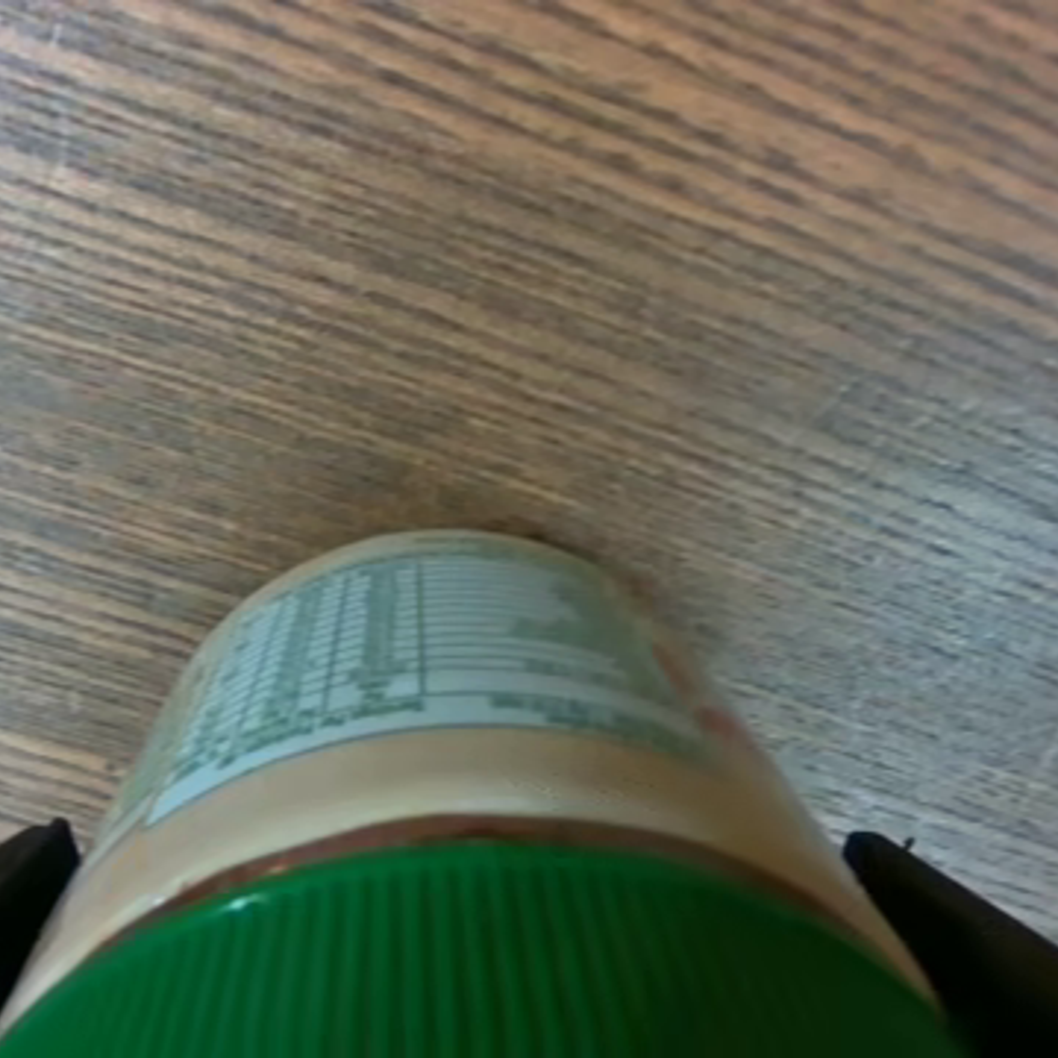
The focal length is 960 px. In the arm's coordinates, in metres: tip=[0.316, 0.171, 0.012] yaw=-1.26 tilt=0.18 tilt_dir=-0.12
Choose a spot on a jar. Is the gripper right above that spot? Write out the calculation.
Jar: at (439, 677)
Where the gripper would land: (440, 759)
Error right in the image ≈ -0.002 m
Error up in the image ≈ 0.027 m
Image right, in the arm's axes = (cos(yaw), sin(yaw)) = (cos(-1.26), sin(-1.26)) = (0.306, -0.952)
Image up, in the arm's axes = (-sin(yaw), cos(yaw)) = (0.952, 0.306)
Move = error right × image right + error up × image up = -0.002 × (0.306, -0.952) + 0.027 × (0.952, 0.306) = (0.025, 0.010) m
New position = tip + move = (0.316, 0.171) + (0.025, 0.010) = (0.341, 0.181) m
Distance to move = √(0.025² + 0.010²) = 0.027 m
Lined up (within 0.02 m)? 0.027 ≥ 0.02, so no
